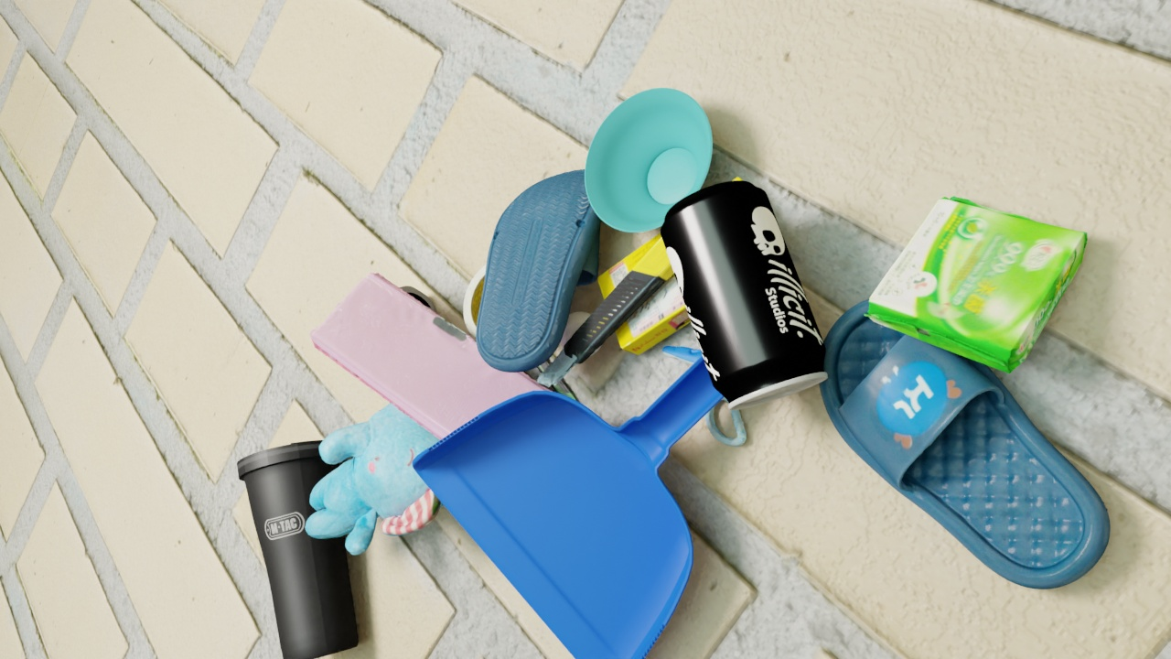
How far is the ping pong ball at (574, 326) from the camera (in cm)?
72.7
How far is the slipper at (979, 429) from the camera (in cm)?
53.6
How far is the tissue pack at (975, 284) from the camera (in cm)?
53.3
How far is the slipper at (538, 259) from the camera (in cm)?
73.3
